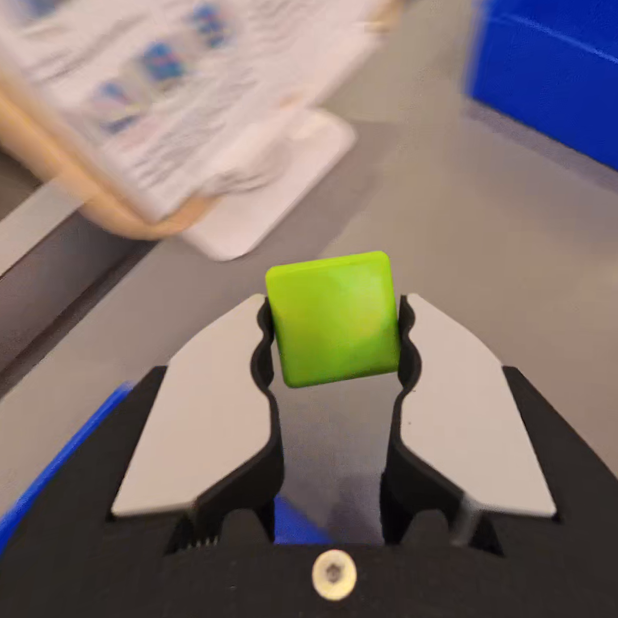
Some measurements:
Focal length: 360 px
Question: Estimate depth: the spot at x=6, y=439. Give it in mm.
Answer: 370 millimeters, roughly.

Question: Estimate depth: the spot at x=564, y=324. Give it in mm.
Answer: 334 millimeters, roughly.

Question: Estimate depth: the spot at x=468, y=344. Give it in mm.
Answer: 96 millimeters, roughly.

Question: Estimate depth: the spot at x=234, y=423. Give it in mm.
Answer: 77 millimeters, roughly.

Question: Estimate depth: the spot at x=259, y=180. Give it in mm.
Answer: 437 millimeters, roughly.

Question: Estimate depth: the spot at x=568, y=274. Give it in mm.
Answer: 351 millimeters, roughly.

